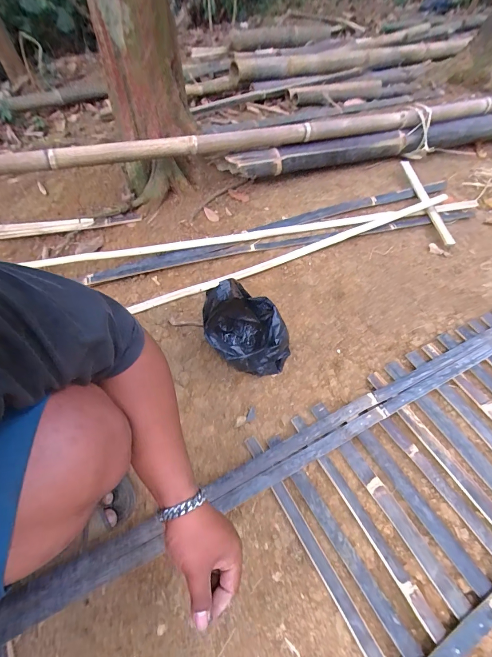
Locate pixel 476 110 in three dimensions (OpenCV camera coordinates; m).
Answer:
(0.817, -0.772, 1.153)

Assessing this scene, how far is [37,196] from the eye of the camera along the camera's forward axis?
1.176 meters

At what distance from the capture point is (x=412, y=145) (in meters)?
1.119

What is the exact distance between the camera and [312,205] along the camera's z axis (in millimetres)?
1026

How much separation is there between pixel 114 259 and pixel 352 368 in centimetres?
66.8

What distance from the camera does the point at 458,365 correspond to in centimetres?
72.5

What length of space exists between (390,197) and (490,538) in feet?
2.998

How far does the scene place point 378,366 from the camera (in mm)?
753

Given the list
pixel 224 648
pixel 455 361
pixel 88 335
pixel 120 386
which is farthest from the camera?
pixel 455 361

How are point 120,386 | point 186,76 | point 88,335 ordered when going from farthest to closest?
1. point 186,76
2. point 120,386
3. point 88,335

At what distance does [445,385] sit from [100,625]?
750 mm

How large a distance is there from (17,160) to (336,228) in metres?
0.843

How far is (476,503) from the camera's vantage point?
57.9 cm

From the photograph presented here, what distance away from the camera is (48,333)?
23.4 centimetres

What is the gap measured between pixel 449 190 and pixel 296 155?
0.548 metres

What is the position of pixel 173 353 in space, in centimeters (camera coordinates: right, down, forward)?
(-16.1, 5.6, 72.6)

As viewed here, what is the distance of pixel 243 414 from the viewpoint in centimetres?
67.0

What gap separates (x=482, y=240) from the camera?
0.985 m

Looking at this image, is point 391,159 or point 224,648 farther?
point 391,159

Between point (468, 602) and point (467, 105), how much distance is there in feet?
4.702

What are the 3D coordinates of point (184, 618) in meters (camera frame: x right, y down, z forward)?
(-0.093, 0.435, 0.489)

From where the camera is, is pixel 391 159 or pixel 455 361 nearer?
pixel 455 361

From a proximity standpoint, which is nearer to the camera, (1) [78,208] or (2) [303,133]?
(2) [303,133]
